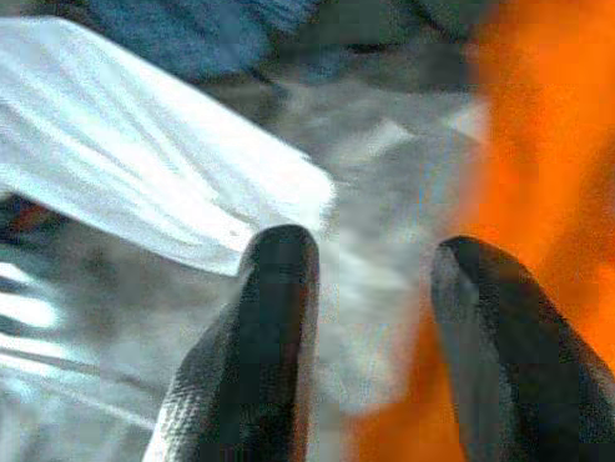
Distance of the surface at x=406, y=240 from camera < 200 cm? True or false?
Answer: True.
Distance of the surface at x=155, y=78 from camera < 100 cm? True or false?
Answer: True.
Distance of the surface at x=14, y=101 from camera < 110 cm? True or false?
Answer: True.
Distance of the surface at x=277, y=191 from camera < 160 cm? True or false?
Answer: True.
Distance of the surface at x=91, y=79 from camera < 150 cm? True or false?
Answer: True.
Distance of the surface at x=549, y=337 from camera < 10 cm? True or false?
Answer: True.
